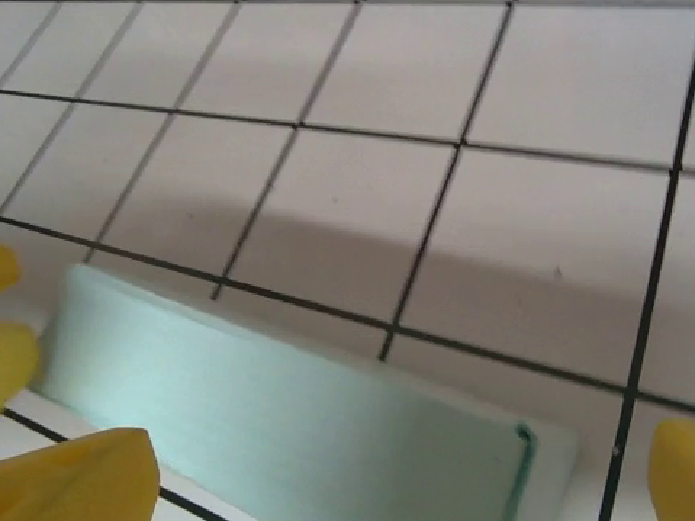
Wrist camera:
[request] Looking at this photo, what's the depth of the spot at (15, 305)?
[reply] roughly 35.4 centimetres
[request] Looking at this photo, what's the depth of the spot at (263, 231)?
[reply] roughly 30.8 centimetres
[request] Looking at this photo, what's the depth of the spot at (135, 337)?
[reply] roughly 17.0 centimetres
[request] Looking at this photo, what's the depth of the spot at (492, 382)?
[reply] roughly 23.0 centimetres
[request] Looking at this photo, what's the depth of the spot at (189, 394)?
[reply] roughly 16.0 centimetres
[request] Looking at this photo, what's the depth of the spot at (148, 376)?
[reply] roughly 16.6 centimetres
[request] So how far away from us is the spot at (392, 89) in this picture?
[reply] roughly 31.9 centimetres
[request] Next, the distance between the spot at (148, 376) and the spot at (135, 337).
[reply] roughly 1.2 centimetres
